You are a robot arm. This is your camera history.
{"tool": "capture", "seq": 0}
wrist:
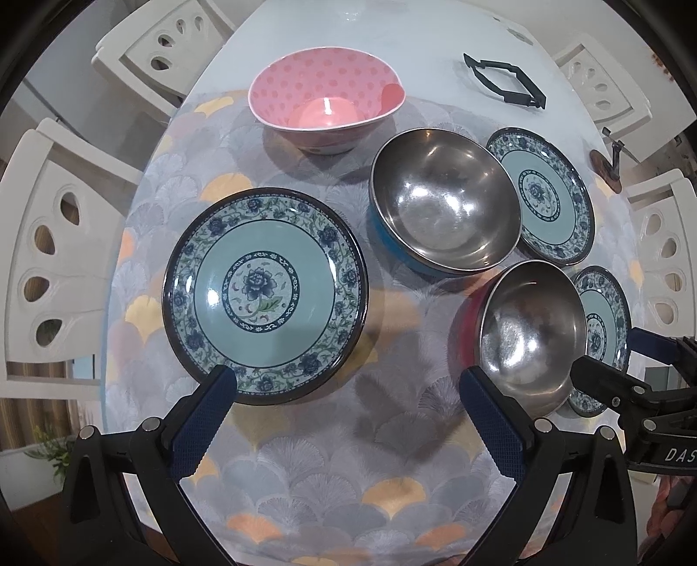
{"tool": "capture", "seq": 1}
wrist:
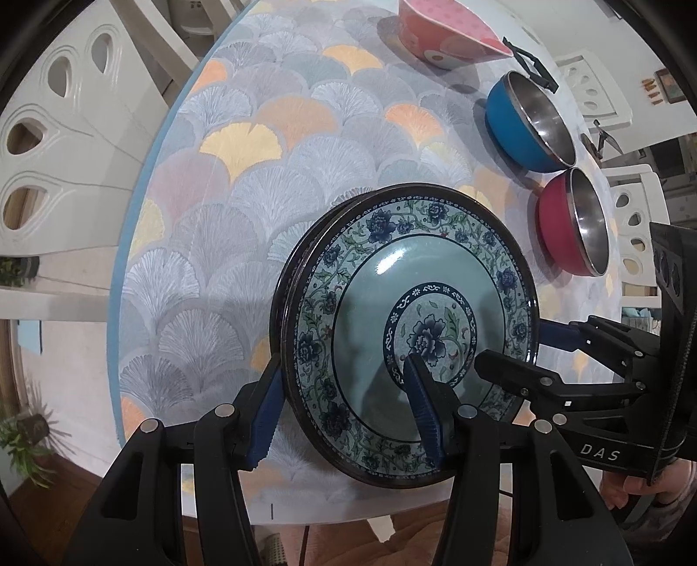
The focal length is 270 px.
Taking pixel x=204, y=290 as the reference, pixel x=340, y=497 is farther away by 0.9 inches.
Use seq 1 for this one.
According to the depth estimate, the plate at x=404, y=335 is 5.4 inches from the camera.
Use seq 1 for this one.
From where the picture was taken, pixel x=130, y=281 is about 4.9 inches away.
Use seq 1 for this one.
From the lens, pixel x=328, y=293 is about 4.9 inches away.
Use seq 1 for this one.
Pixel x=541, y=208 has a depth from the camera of 8.3 inches.
